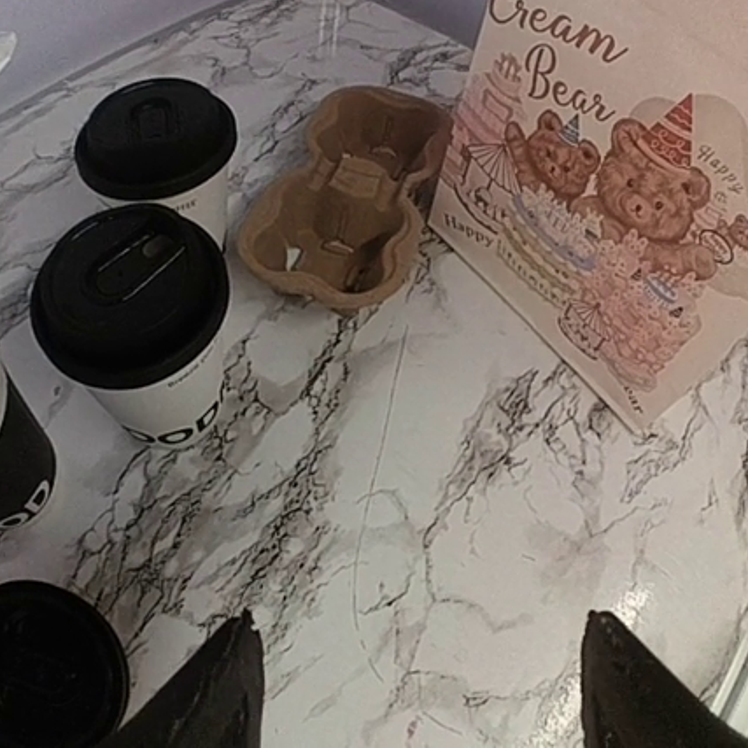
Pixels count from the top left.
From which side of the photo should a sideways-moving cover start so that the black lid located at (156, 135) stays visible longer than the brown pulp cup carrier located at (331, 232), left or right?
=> right
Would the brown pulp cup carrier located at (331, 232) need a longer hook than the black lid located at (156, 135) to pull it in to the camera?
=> yes
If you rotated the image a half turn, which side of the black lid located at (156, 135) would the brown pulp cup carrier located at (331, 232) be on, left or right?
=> left
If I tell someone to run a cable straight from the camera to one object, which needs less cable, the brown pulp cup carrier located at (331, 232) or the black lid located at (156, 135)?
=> the black lid
